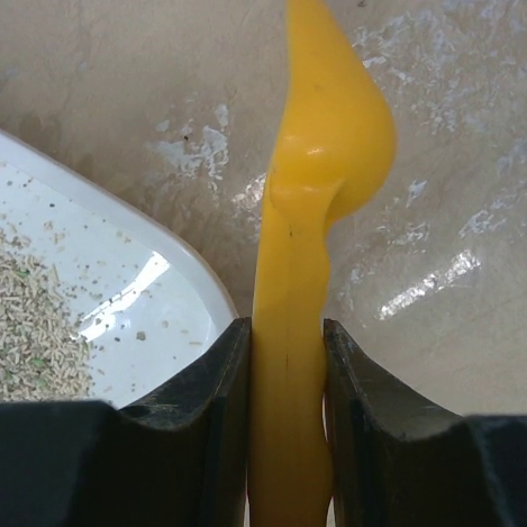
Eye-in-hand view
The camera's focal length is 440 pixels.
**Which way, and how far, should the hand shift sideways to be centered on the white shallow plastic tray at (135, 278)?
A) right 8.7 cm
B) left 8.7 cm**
B

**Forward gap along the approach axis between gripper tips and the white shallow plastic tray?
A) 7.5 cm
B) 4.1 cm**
A

